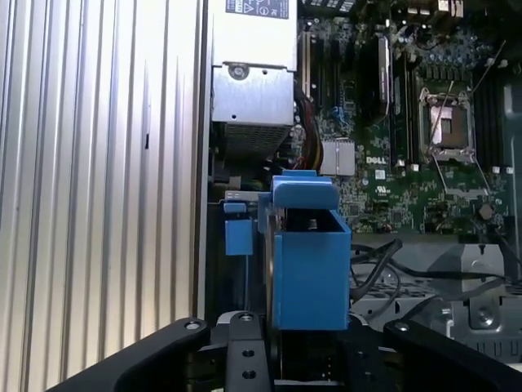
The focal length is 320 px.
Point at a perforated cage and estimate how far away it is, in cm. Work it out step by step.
Position in the image: (247, 140)
Endpoints: (226, 140), (281, 142)
Size in pixels = sqrt((281 - 226)^2 + (142 - 140)^2) = 55 px
Real size ≈ 5.0 cm
Distance = focal length * real size / size in pixels = 320 * 5.0 / 55 = 29.1 cm
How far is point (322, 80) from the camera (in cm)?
40.5
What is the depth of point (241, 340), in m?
0.096
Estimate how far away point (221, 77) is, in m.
0.243
